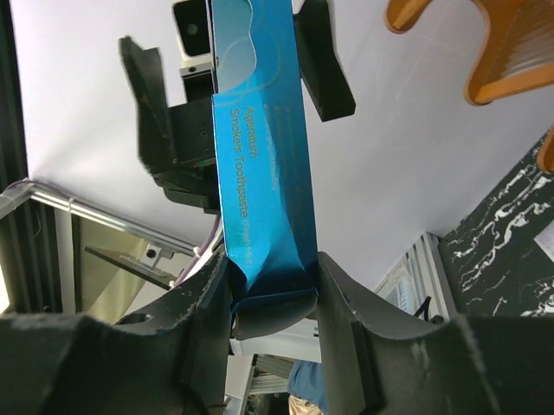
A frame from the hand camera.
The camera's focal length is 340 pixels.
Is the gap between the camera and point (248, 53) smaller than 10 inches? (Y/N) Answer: Y
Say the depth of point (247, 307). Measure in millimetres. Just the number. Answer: 131
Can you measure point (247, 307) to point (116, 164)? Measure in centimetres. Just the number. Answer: 75.4
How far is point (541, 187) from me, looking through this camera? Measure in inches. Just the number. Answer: 19.0
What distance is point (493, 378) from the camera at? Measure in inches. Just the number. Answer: 1.2
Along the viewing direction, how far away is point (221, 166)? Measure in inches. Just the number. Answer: 5.2
